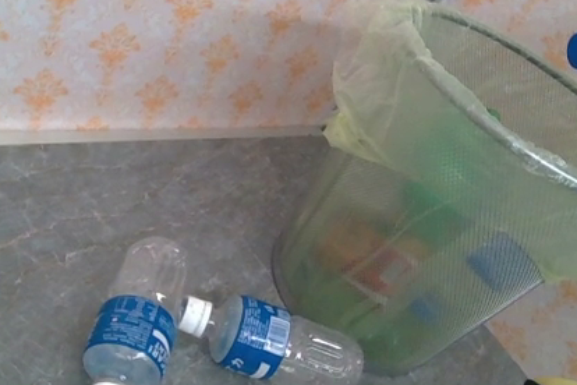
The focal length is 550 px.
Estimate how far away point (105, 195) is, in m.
0.573
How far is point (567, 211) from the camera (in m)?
0.368
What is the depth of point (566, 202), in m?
0.363
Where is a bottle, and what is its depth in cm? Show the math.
Location: (134, 334)
Edge pixels: (97, 321), (172, 347)
Apparent span = sqrt((172 - 97)^2 + (347 - 321)^2) = 79 px
Physical span ≈ 5.9 cm
Distance from the camera = focal length * physical span / apparent span = 550 * 5.9 / 79 = 41.1 cm
